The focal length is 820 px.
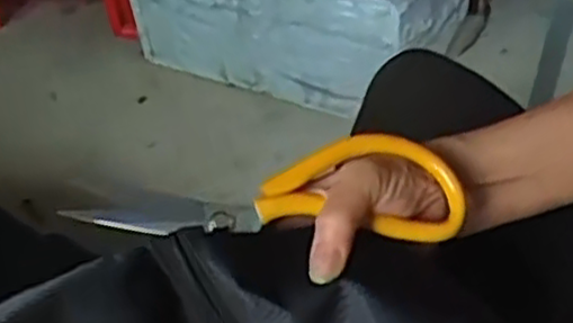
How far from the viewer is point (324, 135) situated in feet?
4.135

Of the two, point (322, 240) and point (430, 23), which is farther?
point (430, 23)

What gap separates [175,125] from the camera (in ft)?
4.168

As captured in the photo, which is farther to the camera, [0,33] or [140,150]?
[0,33]

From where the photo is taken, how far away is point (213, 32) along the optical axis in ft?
4.185

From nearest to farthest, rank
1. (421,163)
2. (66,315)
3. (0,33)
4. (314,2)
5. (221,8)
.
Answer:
1. (66,315)
2. (421,163)
3. (314,2)
4. (221,8)
5. (0,33)

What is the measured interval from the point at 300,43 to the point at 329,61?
0.050 meters

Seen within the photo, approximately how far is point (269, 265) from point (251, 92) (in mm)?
919

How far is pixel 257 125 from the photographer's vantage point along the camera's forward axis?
1216 mm

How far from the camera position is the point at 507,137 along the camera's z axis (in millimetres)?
447

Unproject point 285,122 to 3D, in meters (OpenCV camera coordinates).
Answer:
(-0.002, -0.059, 1.230)

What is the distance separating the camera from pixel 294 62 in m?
1.199

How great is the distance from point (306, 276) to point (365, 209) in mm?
42

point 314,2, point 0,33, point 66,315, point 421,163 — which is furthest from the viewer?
point 0,33

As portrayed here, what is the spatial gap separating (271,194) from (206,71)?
0.959 m

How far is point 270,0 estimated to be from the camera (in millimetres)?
1156

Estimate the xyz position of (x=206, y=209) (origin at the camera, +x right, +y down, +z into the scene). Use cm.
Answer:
(-11.6, 7.0, 119.7)

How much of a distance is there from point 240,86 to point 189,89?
83mm

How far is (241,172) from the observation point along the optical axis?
1.186 m

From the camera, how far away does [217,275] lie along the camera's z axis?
0.377m

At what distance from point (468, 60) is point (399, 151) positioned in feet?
3.082

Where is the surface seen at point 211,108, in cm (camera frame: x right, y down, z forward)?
(-11.8, -8.3, 128.3)
